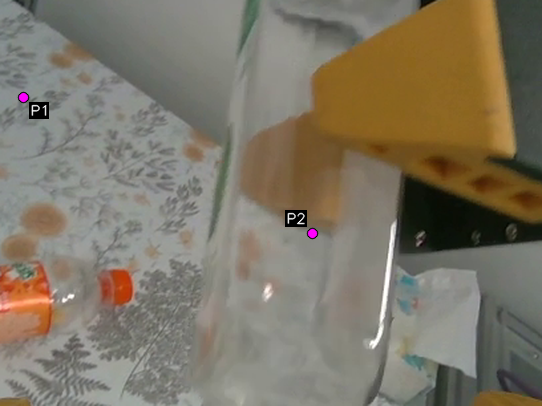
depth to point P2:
12.3 cm.
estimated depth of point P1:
56.2 cm.
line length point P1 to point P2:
53.6 cm.
